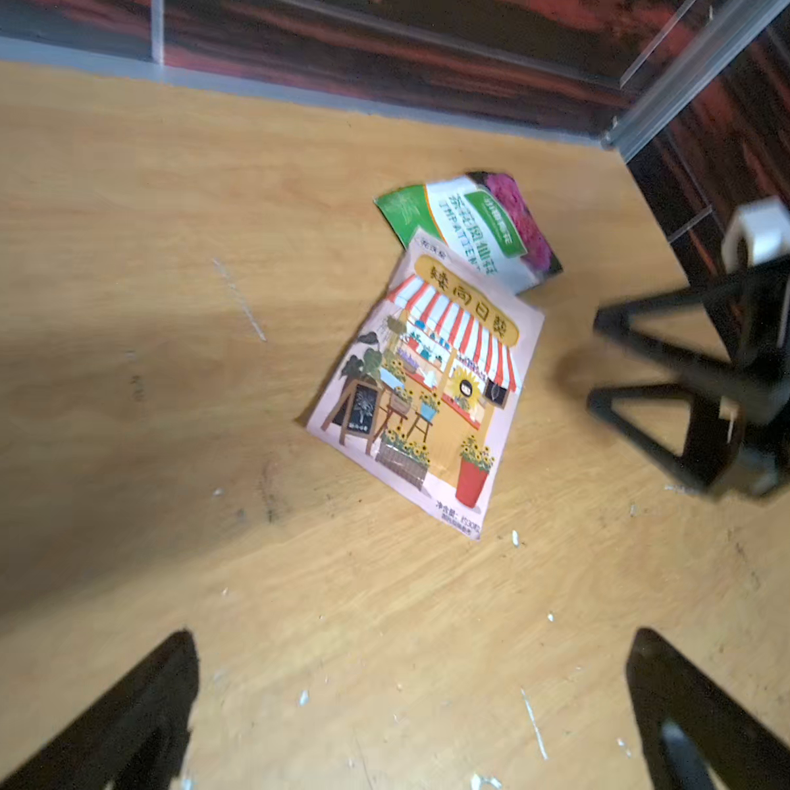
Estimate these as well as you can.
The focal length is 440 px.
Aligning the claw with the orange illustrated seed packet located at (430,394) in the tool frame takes 16 mm right and 32 mm down.
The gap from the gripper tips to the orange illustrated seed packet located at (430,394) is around 186 mm.
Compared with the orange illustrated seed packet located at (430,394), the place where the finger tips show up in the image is lower.
